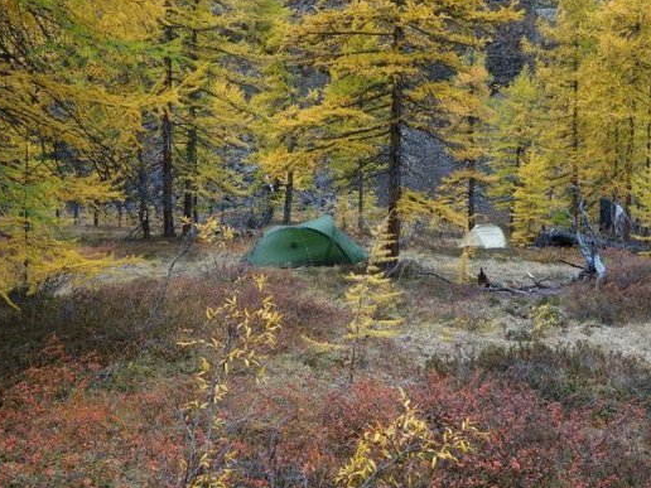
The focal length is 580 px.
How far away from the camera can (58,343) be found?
8.40 metres

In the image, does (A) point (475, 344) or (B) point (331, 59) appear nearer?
(A) point (475, 344)

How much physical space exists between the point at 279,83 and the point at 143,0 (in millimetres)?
21076

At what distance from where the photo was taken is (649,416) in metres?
7.32

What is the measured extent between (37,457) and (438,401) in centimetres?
447

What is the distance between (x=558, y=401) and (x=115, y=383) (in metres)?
5.95

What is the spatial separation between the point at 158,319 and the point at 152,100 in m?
3.60

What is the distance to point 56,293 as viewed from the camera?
11.7m

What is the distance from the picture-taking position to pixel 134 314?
9.90 meters

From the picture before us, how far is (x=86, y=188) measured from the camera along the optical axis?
28.6 feet

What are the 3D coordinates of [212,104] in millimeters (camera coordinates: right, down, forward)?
(-4148, -5143, 21340)

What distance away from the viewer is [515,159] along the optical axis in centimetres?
3665

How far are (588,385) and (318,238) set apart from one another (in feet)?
33.9

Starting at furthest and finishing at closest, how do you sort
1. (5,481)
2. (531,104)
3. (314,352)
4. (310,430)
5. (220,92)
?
(531,104)
(220,92)
(314,352)
(310,430)
(5,481)

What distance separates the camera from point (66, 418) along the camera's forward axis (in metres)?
6.54

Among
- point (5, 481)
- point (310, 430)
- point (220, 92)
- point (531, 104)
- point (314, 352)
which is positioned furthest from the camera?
point (531, 104)

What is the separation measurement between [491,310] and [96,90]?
31.6 feet

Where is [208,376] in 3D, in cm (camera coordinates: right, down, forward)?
(-167, 190, 831)

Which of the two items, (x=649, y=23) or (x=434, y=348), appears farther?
(x=649, y=23)

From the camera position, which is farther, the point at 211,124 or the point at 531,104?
the point at 531,104

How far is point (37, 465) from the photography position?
5.68 m

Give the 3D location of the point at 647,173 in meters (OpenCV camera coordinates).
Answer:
(13.91, -3.05, 24.96)

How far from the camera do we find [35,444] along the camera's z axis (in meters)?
6.01
